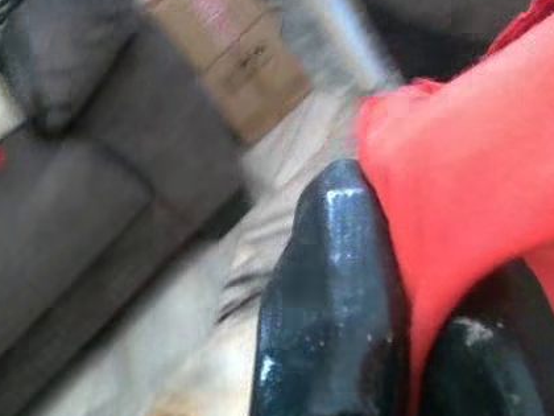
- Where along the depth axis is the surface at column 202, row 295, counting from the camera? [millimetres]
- 1155 millimetres
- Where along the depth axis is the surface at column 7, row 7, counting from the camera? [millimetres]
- 1091 millimetres
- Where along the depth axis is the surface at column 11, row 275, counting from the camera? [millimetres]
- 944 millimetres
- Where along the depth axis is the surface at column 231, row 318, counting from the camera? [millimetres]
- 1075 millimetres
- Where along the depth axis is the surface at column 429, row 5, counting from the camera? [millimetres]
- 509 millimetres
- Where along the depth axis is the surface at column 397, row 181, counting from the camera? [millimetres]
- 65 millimetres
